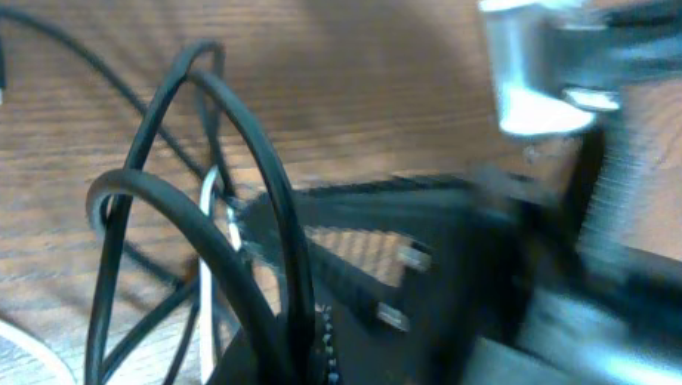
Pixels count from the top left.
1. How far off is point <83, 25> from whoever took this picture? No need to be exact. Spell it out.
Nine inches
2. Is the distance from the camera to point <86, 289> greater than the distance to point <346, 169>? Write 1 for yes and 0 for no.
0
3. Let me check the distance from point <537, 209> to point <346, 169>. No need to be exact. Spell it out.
Seven inches
